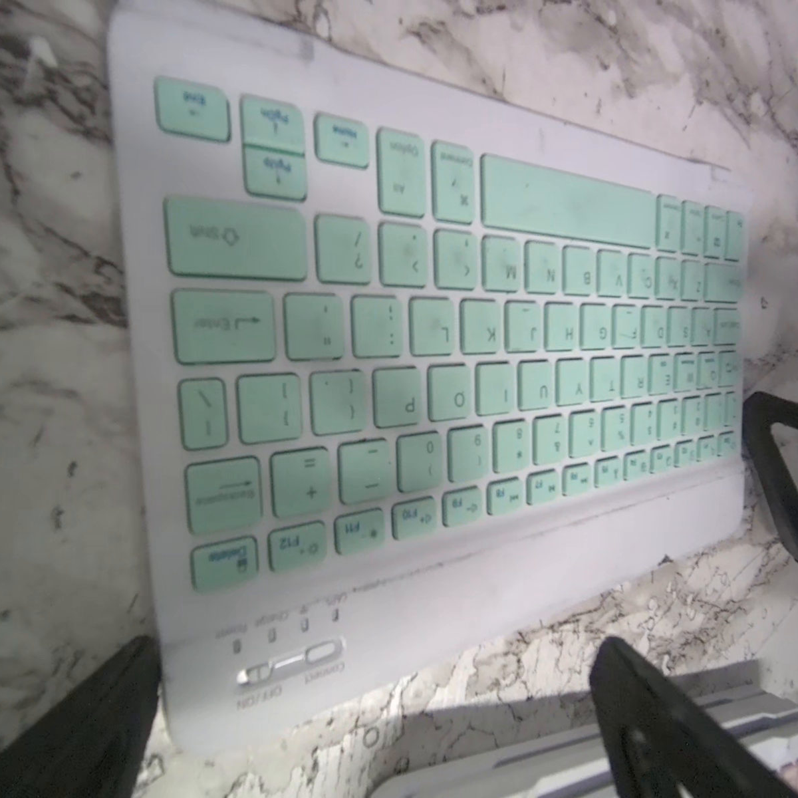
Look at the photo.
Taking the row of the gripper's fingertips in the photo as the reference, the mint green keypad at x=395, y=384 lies above it.
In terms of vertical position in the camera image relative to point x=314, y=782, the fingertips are further up.
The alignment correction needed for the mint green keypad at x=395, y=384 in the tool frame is 0.7 centimeters to the right and 4.1 centimeters up.
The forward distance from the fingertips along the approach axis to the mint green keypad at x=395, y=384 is 4.4 centimeters.
